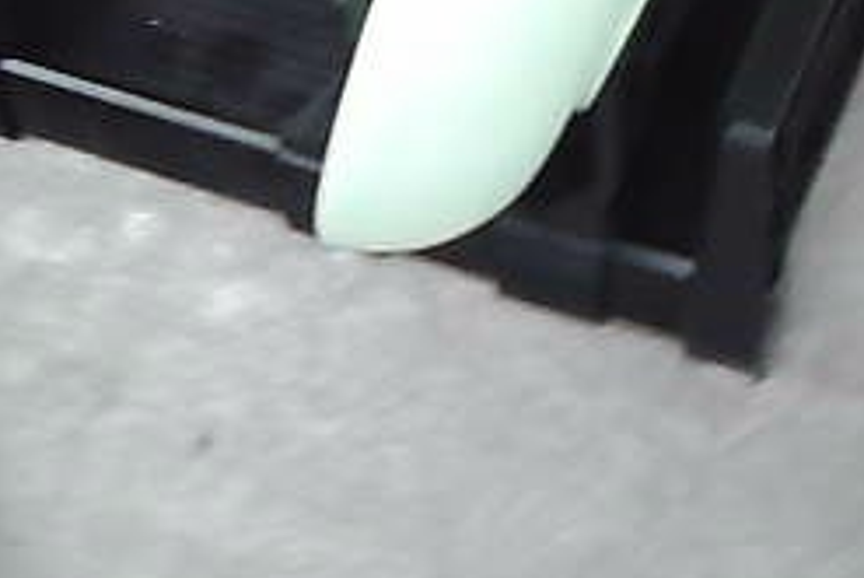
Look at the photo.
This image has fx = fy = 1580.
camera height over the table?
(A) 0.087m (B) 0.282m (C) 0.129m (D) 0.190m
(B)
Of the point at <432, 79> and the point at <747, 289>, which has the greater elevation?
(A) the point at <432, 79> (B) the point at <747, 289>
(A)
